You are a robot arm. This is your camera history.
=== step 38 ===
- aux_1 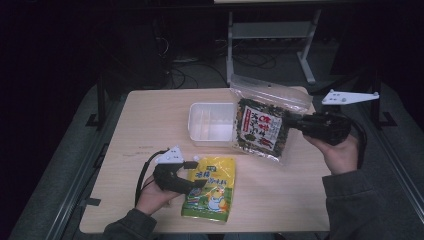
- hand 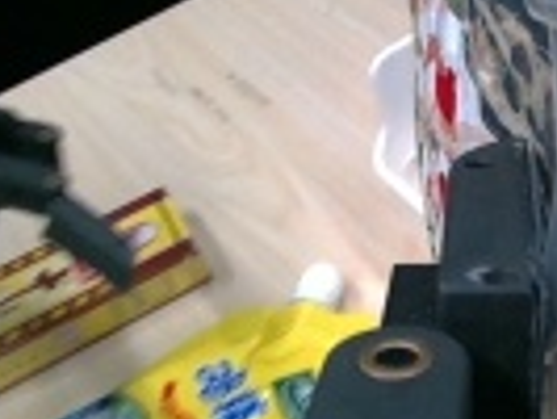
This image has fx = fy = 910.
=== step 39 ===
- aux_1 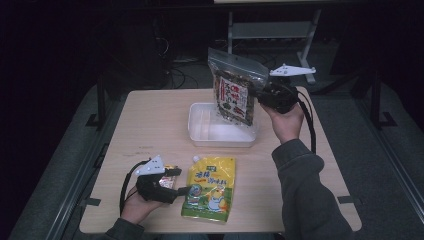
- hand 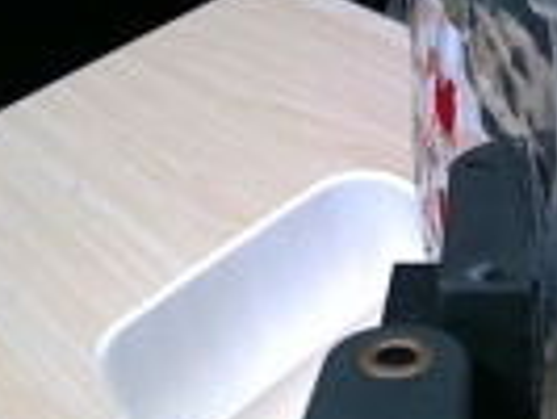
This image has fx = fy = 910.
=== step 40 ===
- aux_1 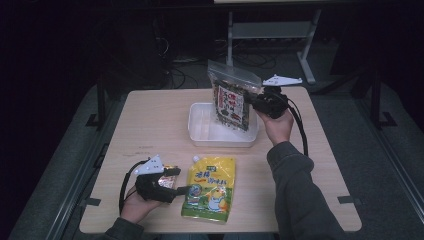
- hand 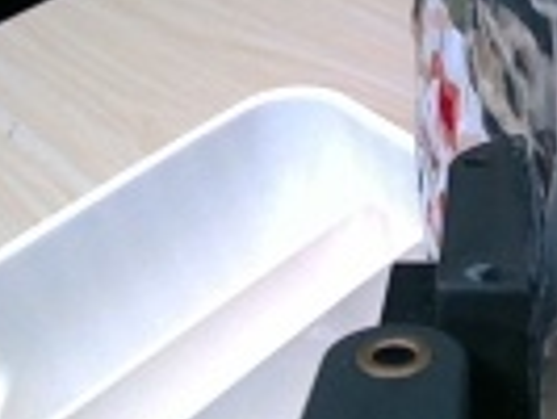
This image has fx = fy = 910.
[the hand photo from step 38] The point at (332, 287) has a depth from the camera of 43.8cm.
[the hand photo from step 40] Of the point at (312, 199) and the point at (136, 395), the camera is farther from the point at (312, 199).
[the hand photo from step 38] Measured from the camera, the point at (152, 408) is 41.5cm away.
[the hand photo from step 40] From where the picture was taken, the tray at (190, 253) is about 31.2cm away.
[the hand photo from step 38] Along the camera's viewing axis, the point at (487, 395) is 7.7cm out.
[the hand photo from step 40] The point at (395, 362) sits 7.3cm from the camera.
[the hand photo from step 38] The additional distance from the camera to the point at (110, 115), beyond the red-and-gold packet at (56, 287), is 14.2cm.
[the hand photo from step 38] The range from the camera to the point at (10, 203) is 37.4cm.
